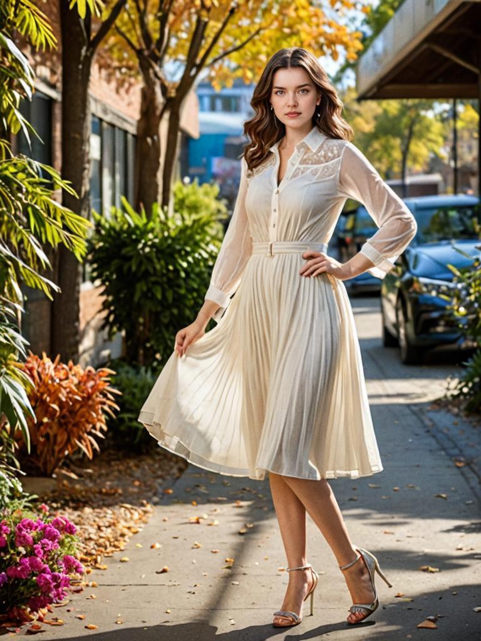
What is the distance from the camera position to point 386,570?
5.48 meters

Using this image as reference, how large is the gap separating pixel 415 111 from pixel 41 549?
1738 inches

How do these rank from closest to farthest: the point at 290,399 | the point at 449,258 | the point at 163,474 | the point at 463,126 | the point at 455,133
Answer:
the point at 290,399 → the point at 163,474 → the point at 449,258 → the point at 455,133 → the point at 463,126

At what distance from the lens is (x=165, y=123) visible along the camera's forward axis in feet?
72.2

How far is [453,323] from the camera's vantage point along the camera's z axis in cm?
1243

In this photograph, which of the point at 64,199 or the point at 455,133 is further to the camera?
the point at 455,133

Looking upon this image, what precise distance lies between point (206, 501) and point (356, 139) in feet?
142

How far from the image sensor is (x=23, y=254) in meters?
7.32

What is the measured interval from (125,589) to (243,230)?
1698 mm

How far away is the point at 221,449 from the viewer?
4.87 m

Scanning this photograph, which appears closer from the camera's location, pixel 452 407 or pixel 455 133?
pixel 452 407

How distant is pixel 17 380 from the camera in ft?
16.0

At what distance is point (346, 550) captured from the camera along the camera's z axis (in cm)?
462

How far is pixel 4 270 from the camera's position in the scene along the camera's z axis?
495 centimetres

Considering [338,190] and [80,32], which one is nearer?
[338,190]

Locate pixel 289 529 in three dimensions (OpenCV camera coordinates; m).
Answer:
(0.19, 0.82, 4.65)

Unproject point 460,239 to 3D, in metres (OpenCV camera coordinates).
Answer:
(2.67, -0.99, 14.41)

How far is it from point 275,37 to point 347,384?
9059mm

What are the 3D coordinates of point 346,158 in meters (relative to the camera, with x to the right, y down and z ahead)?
(0.41, -0.62, 4.56)

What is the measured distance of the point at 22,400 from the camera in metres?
4.50

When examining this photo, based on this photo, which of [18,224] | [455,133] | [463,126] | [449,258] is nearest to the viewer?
[18,224]

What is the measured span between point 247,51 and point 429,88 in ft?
12.2

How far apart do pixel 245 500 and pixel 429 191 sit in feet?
198
